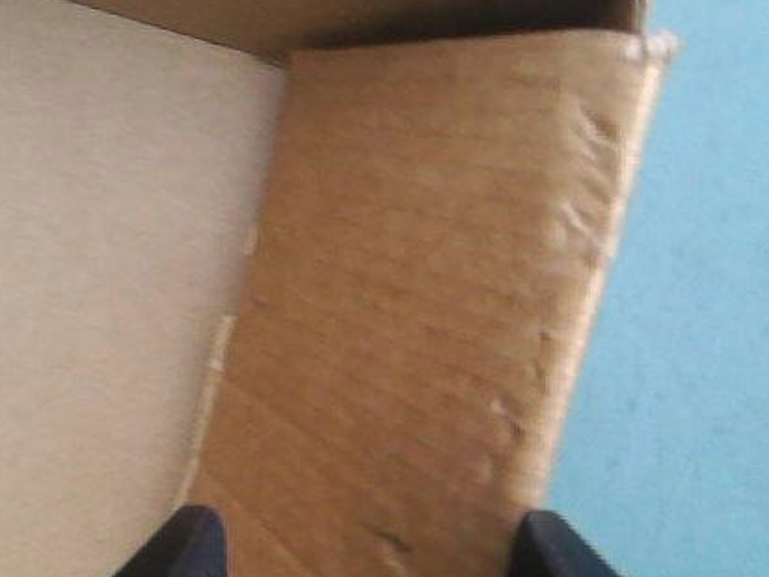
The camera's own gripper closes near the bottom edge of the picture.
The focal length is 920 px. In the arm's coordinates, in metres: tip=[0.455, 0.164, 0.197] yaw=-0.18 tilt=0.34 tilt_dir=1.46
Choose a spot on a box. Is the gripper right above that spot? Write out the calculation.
Box: pixel (261, 259)
Going straight down, the gripper lands at: (368, 531)
Offset right in the image ≈ -0.025 m
Offset up in the image ≈ 0.045 m
Image right, in the arm's axes = (cos(yaw), sin(yaw)) = (cos(-0.18), sin(-0.18)) = (0.984, -0.179)
Image up, in the arm's axes = (-sin(yaw), cos(yaw)) = (0.179, 0.984)
Move = offset right · image right + offset up · image up = -0.025 · (0.984, -0.179) + 0.045 · (0.179, 0.984) = (-0.017, 0.049) m
Target = tip + move = (0.455, 0.164) + (-0.017, 0.049) = (0.438, 0.213) m
Distance to move = √((-0.017)² + 0.049²) = 0.052 m
Lined up (within 0.02 m)? 0.052 ≥ 0.02, so no
